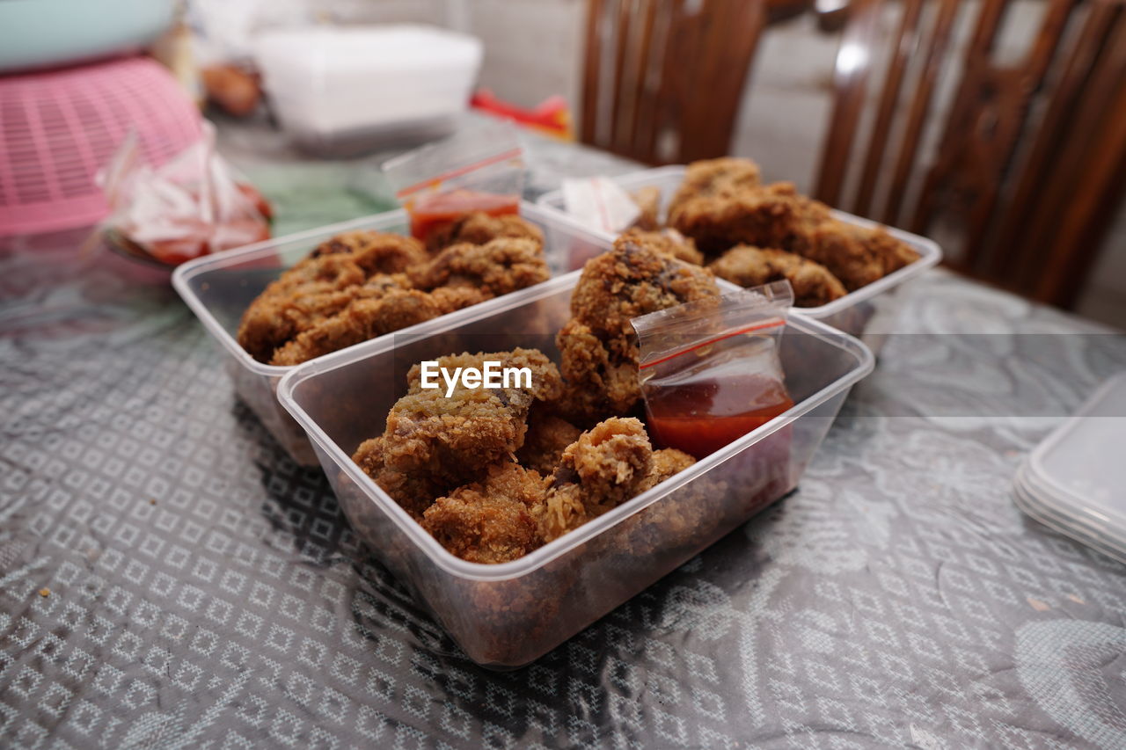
5.4 cm wide hole, the crumpled plastic bag at (179, 203) pass or not
Return a boolean.
false

the orange plastic item or the white styrofoam box nearer to camera
Tell me briefly.
Pretty sure it's the white styrofoam box.

Measure the width of the ziplock sauce bag at (715, 368) from the image. Tell me briefly.
About 5.7 cm, judging by the image.

Determine the distance from the orange plastic item at (533, 117) to the ziplock sauce bag at (715, 368). Tell me briefly.
59.1 cm

What's the spatial distance between the crumpled plastic bag at (179, 203) and the white styrofoam box at (367, 79)? Tell me briefly.
Roughly 21.2 cm.

What is the distance between the camera and the crumpled plastic bag at (179, 203)? Tell me briefly.
41.4 cm, roughly.

